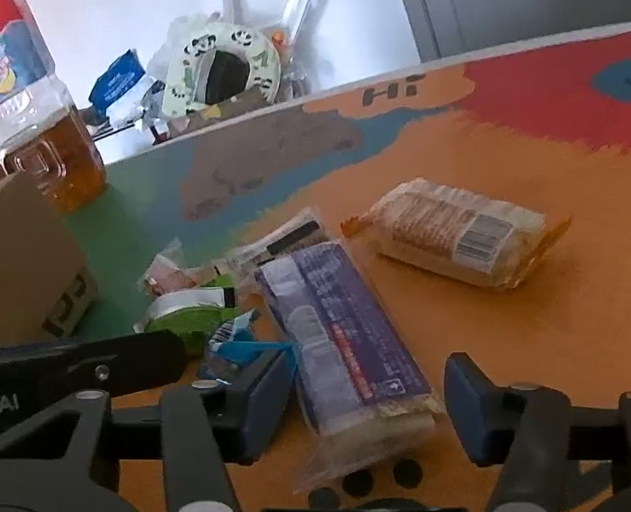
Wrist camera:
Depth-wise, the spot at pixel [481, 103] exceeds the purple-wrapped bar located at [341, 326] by 17 centimetres.
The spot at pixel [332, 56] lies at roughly 189 centimetres from the camera.
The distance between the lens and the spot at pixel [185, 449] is 7 centimetres.
